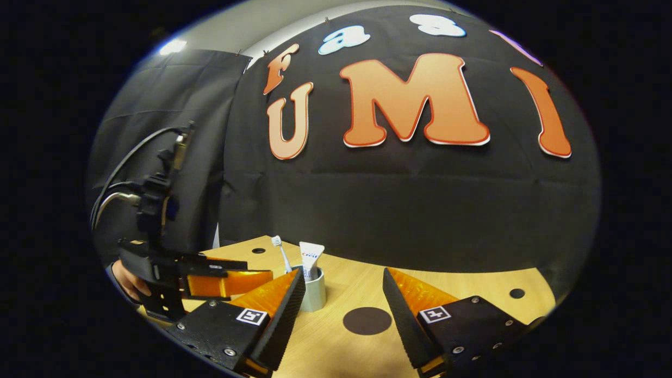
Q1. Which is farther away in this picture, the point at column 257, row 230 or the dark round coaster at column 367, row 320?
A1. the point at column 257, row 230

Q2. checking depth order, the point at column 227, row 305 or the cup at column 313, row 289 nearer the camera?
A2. the point at column 227, row 305

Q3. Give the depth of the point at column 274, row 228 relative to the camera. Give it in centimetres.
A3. ~70.5 centimetres

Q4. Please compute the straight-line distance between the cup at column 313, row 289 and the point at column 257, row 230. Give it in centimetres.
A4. ~61.3 centimetres

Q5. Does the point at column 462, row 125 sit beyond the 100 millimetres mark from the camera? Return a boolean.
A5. true

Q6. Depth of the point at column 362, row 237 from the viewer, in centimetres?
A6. ~47.1 centimetres

